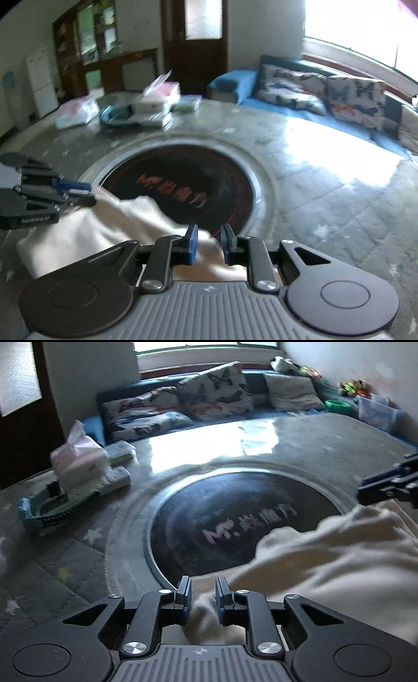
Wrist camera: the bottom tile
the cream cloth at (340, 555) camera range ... 0.174 metres
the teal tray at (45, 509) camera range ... 0.276 metres
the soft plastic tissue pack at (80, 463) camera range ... 0.306 metres
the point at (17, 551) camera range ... 0.226 metres
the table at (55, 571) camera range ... 0.201 metres
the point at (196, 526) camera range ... 0.251 metres
